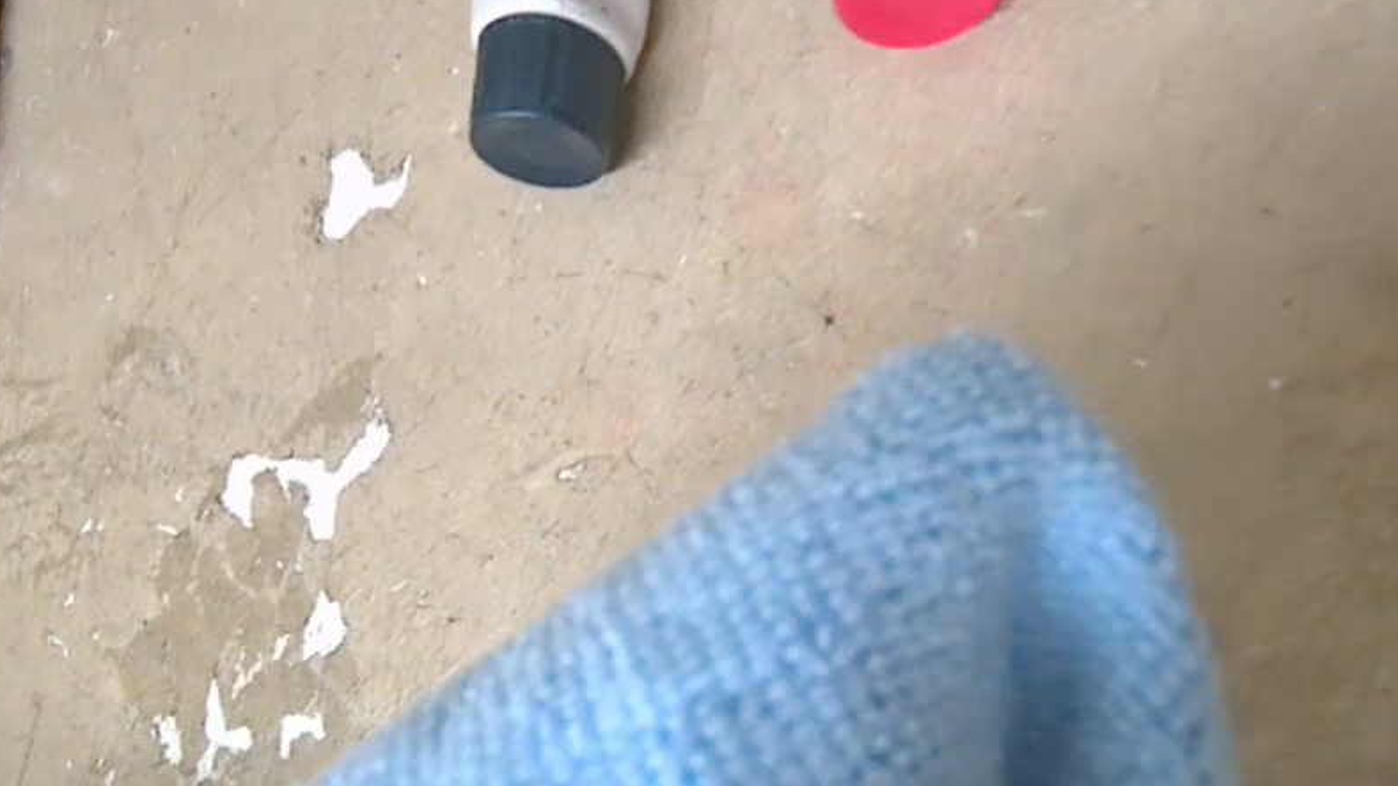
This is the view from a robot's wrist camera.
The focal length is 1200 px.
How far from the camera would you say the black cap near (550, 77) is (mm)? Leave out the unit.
216

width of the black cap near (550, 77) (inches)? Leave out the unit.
1.1

